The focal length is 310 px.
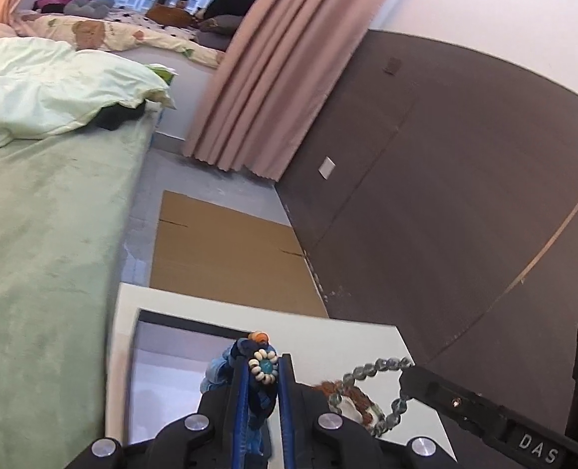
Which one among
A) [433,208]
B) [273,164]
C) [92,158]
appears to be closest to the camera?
[92,158]

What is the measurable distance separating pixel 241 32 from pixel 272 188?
0.987 metres

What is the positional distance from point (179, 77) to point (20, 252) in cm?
148.3

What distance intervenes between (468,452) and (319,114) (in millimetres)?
1708

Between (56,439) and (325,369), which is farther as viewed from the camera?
(325,369)

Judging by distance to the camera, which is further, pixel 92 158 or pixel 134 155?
pixel 134 155

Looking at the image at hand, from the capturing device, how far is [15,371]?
15.7cm

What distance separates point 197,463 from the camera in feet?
0.182

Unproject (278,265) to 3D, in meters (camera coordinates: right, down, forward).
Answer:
(-0.043, 0.130, 1.289)

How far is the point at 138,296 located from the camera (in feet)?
0.964

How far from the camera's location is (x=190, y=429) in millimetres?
64

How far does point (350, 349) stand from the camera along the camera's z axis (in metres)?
0.403

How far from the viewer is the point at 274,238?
1.447 metres

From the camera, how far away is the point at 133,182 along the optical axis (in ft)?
1.656

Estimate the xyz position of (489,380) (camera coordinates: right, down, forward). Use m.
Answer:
(0.517, 0.335, 0.584)

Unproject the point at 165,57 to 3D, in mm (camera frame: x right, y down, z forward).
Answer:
(-608, -961, 1325)

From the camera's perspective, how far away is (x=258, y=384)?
10.4 cm

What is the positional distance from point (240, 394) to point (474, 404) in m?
0.112

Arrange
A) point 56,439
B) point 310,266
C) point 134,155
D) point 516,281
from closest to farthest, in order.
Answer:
point 56,439, point 134,155, point 516,281, point 310,266

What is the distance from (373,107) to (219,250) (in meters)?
0.937

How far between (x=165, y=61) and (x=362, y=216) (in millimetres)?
1259

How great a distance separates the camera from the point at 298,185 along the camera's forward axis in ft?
5.561

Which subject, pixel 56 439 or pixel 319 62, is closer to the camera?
pixel 56 439
